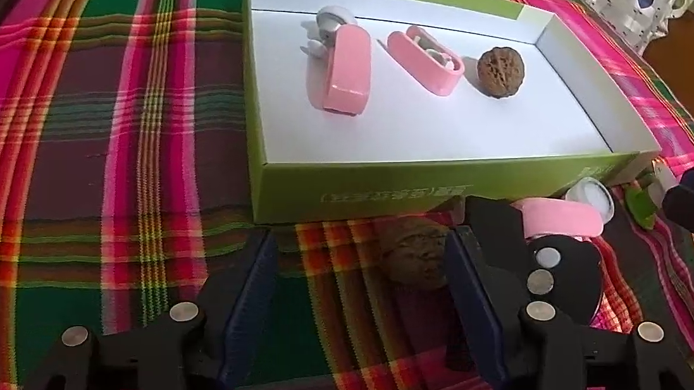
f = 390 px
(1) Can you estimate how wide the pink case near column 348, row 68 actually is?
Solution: 0.020 meters
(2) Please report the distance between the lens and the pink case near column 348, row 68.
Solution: 0.174 meters
